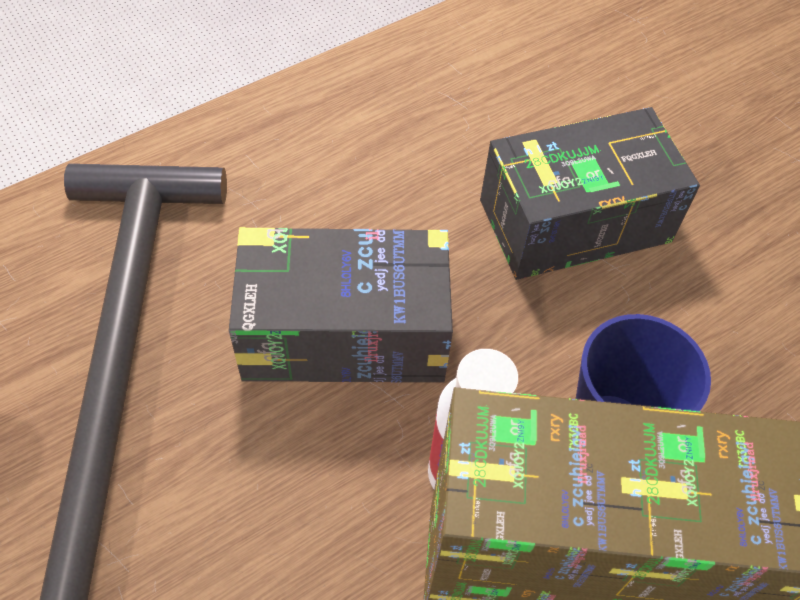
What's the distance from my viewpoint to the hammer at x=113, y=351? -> Close to 55.5 centimeters.
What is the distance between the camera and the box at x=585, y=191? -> The depth is 58.4 centimeters.
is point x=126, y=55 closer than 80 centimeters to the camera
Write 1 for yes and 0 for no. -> 0
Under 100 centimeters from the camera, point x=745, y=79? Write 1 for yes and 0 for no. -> 1
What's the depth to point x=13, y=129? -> Estimated at 175.3 centimeters.
